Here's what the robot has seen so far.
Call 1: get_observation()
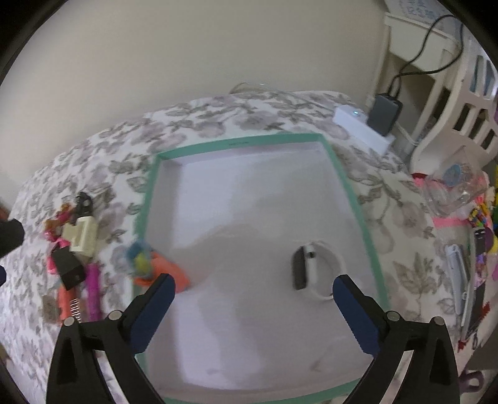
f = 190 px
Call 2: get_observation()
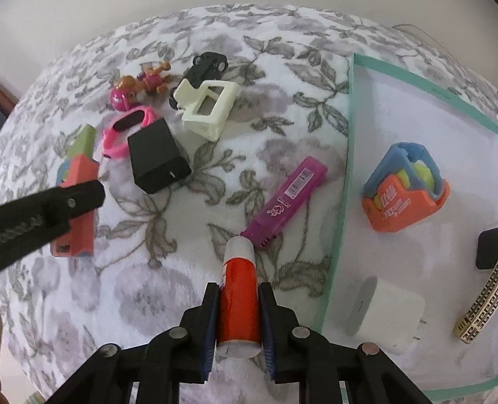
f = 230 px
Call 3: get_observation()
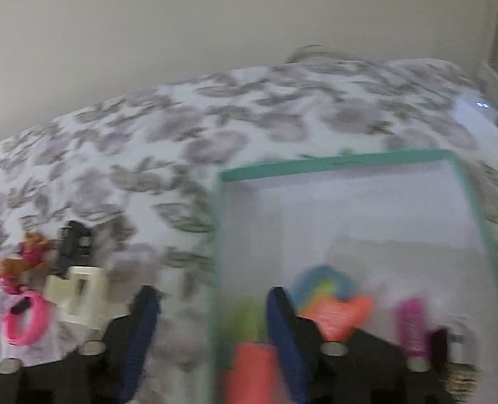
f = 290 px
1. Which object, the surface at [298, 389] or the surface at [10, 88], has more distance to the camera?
surface at [10, 88]
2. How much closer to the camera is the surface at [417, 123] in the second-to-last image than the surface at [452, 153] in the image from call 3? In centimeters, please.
5.2
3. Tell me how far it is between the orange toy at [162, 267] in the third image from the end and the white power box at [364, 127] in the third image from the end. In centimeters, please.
34.2
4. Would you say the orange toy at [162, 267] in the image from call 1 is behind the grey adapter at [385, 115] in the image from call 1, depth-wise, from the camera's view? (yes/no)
No.
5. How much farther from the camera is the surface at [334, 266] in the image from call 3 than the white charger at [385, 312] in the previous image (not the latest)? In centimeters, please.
11.3
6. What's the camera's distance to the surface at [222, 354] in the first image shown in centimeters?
14.2
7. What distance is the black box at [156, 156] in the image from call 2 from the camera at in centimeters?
16.0
